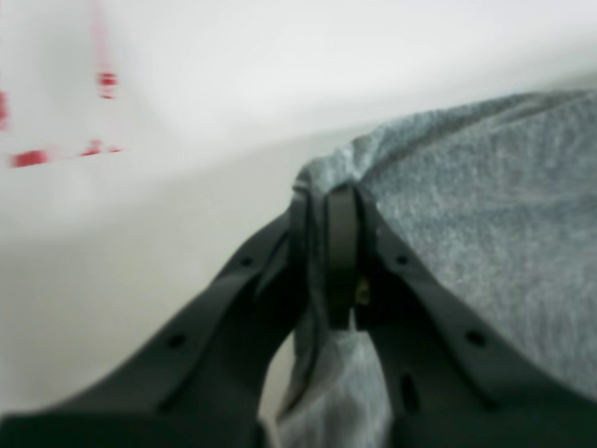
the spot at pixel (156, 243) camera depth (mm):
199
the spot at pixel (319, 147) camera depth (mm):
172
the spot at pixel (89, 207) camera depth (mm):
212
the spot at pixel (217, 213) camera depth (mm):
188
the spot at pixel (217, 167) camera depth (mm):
189
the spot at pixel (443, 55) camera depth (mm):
158
